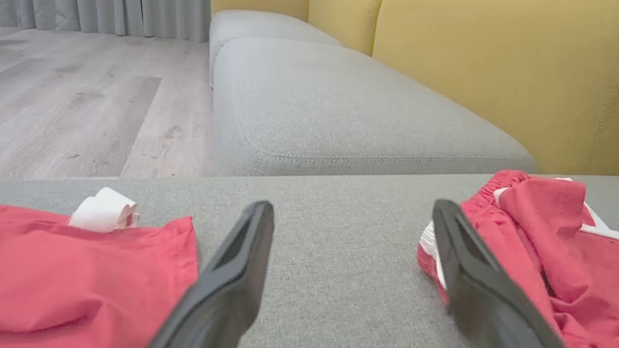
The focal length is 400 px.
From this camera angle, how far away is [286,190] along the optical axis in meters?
0.400

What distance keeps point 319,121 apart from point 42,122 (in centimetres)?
128.1

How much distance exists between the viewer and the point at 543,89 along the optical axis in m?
0.750

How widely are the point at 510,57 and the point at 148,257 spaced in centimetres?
85.7

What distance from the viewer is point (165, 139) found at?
4.821ft

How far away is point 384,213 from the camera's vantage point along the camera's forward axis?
35.7 centimetres

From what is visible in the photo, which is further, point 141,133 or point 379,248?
point 141,133

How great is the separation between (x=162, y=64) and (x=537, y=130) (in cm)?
228.2

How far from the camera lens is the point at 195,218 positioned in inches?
13.04

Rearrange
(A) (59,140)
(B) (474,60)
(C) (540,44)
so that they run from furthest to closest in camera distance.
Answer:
1. (A) (59,140)
2. (B) (474,60)
3. (C) (540,44)

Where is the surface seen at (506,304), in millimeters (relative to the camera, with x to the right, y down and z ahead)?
(37, 24, 70)

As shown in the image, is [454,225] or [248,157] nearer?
[454,225]

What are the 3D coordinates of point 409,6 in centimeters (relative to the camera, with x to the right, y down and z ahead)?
(33.6, -56.3, 132.9)

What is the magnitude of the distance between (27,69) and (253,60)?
1.646 m

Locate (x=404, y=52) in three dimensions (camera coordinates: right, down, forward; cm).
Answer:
(32.5, -41.6, 134.8)

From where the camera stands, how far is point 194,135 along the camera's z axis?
1504mm

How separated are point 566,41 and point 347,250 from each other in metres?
0.682

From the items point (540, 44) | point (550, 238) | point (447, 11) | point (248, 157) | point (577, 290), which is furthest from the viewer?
point (447, 11)

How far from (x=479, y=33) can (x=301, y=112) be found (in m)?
0.561

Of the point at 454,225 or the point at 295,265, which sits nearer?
the point at 454,225

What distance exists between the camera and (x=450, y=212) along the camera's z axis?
0.096 meters

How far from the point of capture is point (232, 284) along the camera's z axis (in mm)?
76

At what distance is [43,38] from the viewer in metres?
2.877
